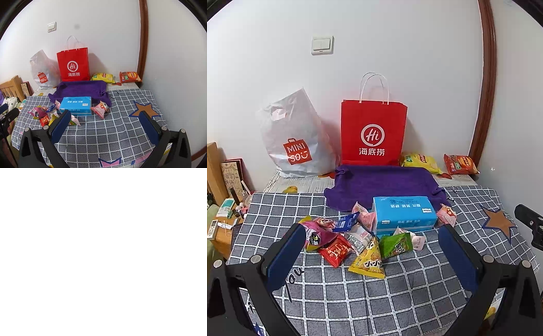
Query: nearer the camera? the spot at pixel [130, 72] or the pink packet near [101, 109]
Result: The pink packet near [101, 109].
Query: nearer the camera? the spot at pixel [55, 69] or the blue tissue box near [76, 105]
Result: The blue tissue box near [76, 105].
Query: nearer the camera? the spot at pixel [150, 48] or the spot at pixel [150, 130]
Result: The spot at pixel [150, 130].
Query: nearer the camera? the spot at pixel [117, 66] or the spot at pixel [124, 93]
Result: The spot at pixel [124, 93].
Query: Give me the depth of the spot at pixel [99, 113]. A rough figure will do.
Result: 35cm.
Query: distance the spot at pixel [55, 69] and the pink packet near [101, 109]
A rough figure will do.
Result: 50cm.
